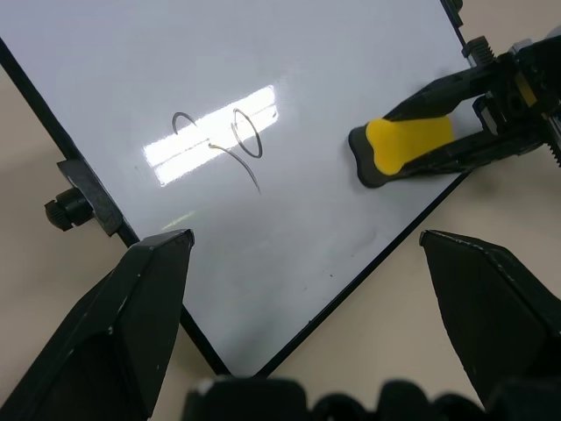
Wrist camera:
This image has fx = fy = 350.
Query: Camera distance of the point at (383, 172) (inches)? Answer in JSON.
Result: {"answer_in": 7.4}
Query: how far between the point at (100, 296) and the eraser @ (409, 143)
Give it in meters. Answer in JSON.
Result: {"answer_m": 0.180}
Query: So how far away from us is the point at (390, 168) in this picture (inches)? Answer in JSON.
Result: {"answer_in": 7.5}
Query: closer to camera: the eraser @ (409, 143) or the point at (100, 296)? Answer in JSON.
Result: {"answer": "point at (100, 296)"}
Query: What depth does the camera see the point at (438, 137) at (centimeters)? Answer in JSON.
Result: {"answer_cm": 20.7}
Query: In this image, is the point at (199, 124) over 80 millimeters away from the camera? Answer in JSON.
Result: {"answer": true}
